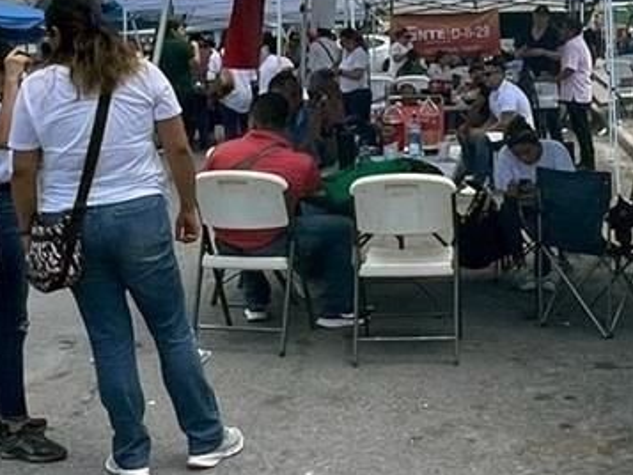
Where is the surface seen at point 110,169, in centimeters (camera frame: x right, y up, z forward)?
(-73, 25, 450)

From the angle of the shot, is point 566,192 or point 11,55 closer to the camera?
point 11,55

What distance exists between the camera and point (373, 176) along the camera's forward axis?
21.5ft

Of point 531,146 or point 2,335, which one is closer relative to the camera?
point 2,335

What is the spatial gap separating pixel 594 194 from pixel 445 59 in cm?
1758

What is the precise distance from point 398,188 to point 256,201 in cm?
76

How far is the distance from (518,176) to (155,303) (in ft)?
10.9

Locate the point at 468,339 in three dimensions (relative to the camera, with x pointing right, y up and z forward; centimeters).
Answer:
(83, -55, 675)

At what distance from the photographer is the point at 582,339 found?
6.61 m

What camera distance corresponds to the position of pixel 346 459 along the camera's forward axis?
496 cm

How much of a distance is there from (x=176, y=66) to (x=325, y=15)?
9.20 feet

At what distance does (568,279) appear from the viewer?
6869 mm

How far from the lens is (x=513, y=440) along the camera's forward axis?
5.09 meters

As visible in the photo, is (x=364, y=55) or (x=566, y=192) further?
(x=364, y=55)

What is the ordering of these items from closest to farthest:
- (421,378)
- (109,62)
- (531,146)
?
(109,62), (421,378), (531,146)

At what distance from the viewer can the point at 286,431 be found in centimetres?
535

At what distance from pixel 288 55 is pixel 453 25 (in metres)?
8.51

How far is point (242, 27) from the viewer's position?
372 inches

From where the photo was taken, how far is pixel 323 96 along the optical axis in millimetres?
11291

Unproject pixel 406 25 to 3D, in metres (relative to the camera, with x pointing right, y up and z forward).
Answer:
(1.90, 4.48, 25.70)

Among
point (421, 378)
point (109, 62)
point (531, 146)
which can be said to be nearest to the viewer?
point (109, 62)

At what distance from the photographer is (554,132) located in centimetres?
1309

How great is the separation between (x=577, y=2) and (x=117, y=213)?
569 inches
